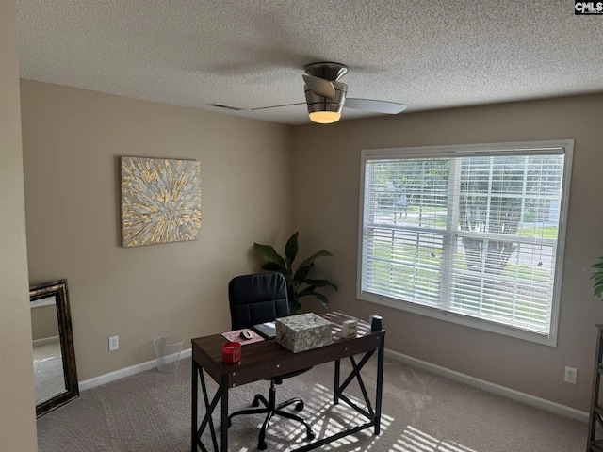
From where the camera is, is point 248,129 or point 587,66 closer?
point 587,66

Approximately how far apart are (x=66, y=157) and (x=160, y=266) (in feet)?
3.88

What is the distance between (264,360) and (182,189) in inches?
79.4

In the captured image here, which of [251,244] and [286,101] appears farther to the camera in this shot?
[251,244]

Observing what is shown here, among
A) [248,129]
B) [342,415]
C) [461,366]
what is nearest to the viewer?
[342,415]

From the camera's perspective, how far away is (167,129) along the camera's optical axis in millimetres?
3592

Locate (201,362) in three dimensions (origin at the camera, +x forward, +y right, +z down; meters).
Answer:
(2.39, -0.59, 0.81)

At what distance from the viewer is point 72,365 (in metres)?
3.13

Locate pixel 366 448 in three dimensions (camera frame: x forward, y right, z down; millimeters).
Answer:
(2641, 427, 1455)

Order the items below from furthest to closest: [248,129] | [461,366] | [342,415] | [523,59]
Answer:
1. [248,129]
2. [461,366]
3. [342,415]
4. [523,59]

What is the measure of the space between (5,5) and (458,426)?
328 centimetres

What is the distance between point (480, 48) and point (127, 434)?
311 centimetres

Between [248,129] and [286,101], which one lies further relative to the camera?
[248,129]

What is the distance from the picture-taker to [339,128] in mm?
4246

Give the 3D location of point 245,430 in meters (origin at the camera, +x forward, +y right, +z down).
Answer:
(2.78, -0.38, 1.41)

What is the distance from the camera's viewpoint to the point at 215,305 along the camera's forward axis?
412 centimetres

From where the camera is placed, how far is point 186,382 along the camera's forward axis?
3426mm

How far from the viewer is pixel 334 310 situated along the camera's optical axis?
4.45 metres

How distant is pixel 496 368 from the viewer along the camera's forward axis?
335 centimetres

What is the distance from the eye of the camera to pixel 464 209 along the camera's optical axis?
3459 mm

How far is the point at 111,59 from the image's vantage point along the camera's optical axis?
2.25 meters

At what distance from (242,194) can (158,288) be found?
4.15 feet

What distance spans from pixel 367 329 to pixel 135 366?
215cm
